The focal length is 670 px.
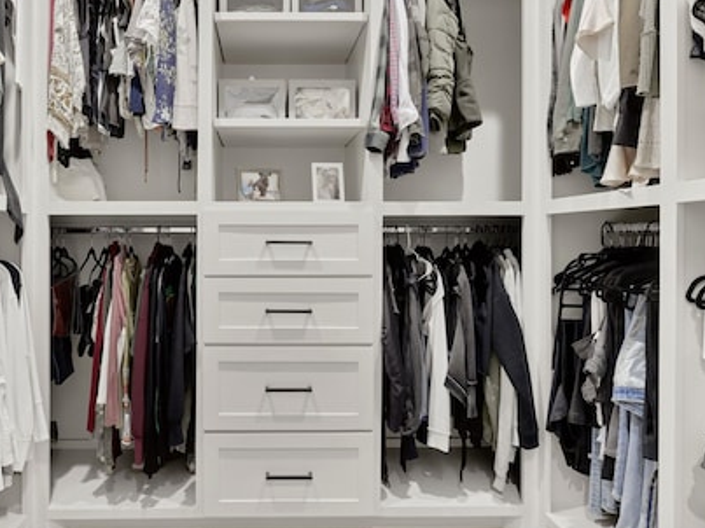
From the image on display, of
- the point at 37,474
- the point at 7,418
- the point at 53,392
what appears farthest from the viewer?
the point at 53,392

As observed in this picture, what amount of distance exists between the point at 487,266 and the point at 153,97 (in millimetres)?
1374

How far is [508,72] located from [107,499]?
2.37 metres

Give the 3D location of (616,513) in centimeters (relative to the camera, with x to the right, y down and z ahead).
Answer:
(85, 81, 232)

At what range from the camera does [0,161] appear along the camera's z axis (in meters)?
1.98

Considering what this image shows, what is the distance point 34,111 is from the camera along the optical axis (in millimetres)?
2213

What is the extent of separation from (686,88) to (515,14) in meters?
1.44

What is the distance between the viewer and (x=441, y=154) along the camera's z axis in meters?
2.99

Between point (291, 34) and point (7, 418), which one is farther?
point (291, 34)

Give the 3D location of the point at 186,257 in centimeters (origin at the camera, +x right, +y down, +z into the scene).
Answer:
(-62, -2, 248)

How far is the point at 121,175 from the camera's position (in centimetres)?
281

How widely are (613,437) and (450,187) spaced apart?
127cm

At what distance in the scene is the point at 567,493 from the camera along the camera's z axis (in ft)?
8.17

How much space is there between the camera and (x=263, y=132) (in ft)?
8.11

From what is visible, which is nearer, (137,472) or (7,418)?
(7,418)

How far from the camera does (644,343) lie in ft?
6.47

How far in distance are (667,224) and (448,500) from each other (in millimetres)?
1268

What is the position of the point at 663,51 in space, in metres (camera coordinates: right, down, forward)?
(0.76, -0.53, 1.77)

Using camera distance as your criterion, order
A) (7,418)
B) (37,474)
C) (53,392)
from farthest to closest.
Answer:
(53,392) > (37,474) > (7,418)

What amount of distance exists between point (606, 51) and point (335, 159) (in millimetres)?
1171

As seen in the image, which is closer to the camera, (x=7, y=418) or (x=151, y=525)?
(x=7, y=418)

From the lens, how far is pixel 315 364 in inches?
91.5

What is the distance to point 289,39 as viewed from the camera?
8.33 feet
